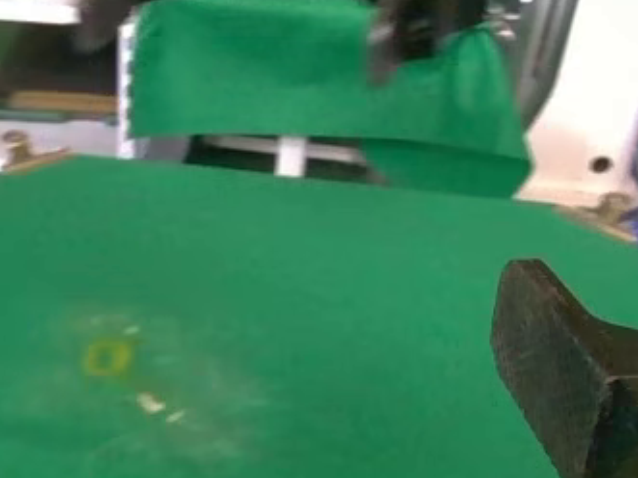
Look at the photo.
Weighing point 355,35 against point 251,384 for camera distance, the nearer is point 251,384.
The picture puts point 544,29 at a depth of 1.93 meters.
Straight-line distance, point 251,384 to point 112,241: 0.19 meters.
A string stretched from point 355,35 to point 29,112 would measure 0.81 meters.
